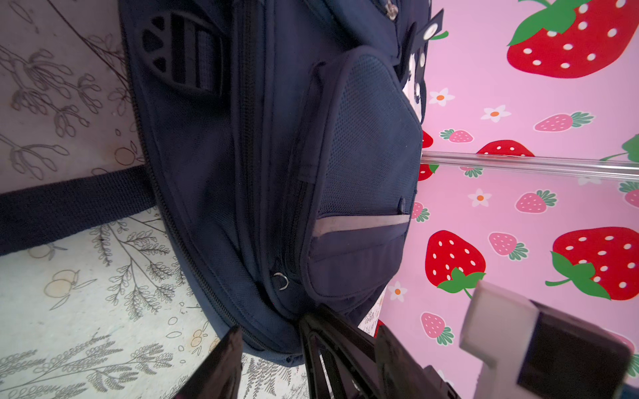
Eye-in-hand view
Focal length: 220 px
### Reading the photo right to left like a line of Arabic text, do you come to the zip at (160, 205) before or after the photo's centre?
A: before B: after
B

### Of the left or right border of the picture, which does the zip at (160, 205) sit nearer to?
A: left B: right
A

